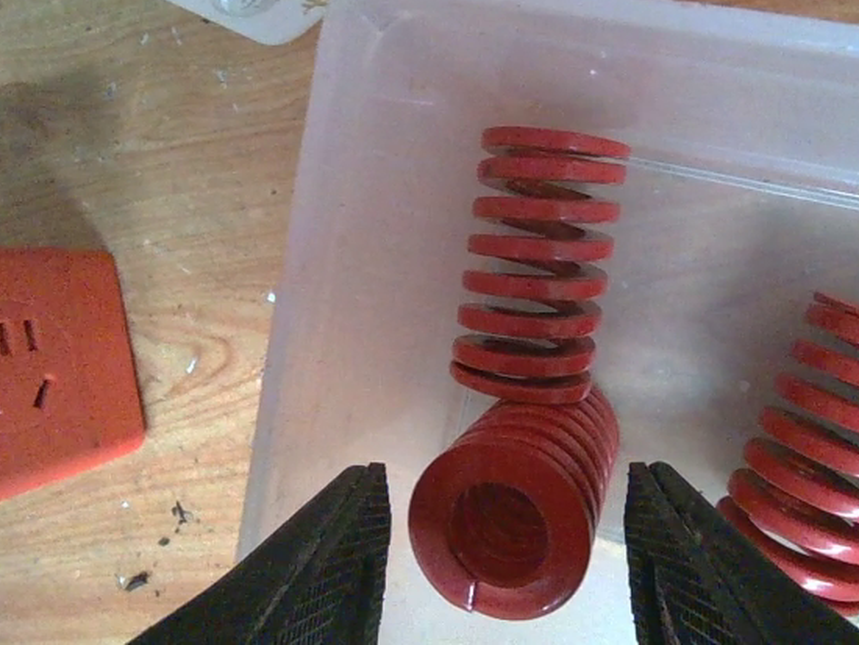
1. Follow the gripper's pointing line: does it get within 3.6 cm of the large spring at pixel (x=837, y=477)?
No.
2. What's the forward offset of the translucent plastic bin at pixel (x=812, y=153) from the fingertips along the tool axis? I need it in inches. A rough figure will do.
Around 2 in.
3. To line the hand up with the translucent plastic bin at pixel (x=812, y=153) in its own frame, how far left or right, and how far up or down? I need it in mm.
Right by 60 mm, up by 42 mm.
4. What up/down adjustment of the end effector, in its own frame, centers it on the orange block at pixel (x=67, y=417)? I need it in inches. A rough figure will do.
Down by 1 in.
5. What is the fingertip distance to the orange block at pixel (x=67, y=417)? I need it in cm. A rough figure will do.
Around 12 cm.
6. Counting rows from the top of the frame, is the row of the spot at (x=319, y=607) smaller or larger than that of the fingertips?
Larger.
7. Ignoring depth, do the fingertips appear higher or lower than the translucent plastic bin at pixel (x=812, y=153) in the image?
Lower.
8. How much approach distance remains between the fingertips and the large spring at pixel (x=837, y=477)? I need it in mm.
Around 9 mm.
